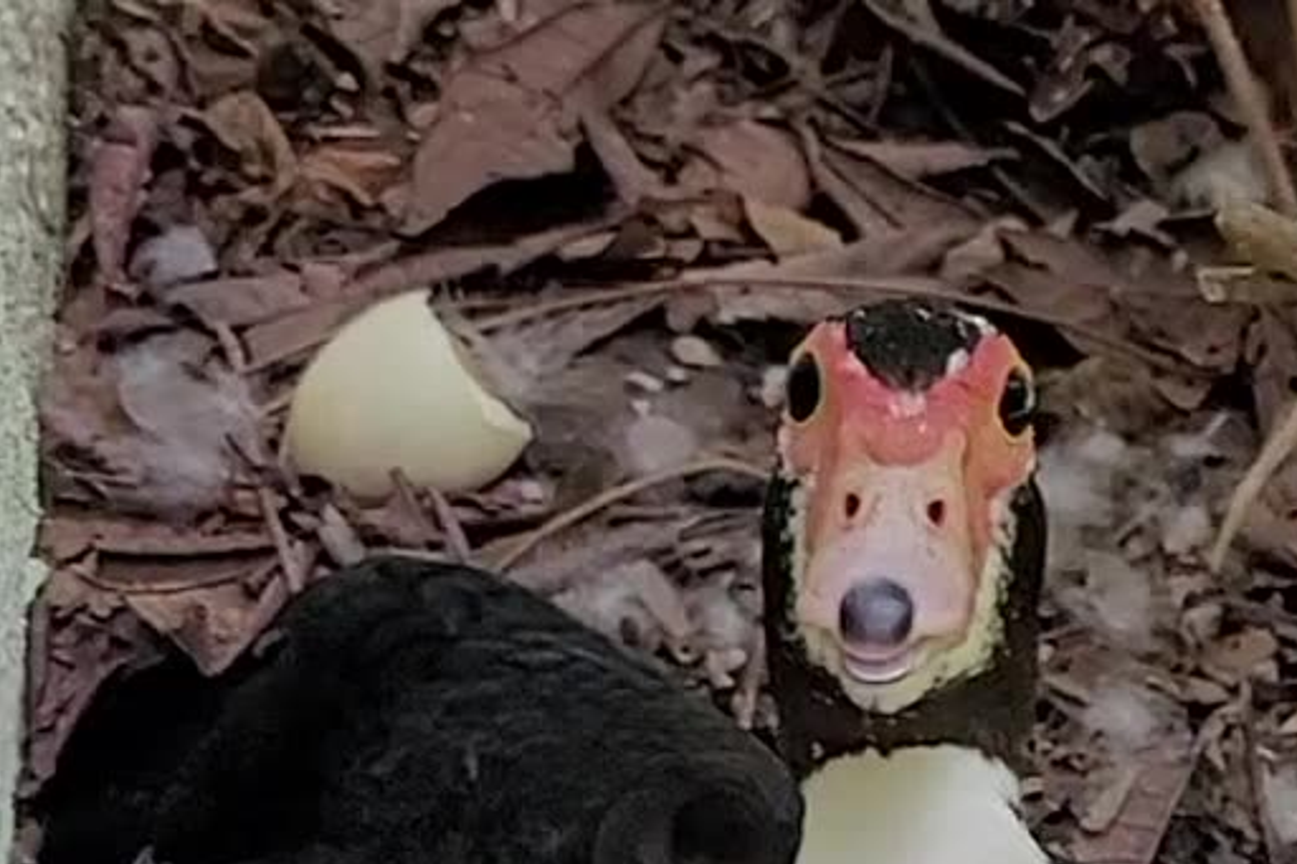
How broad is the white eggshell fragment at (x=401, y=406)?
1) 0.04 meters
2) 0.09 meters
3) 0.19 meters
1)
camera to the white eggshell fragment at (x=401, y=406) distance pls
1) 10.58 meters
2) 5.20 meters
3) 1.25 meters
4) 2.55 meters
3)
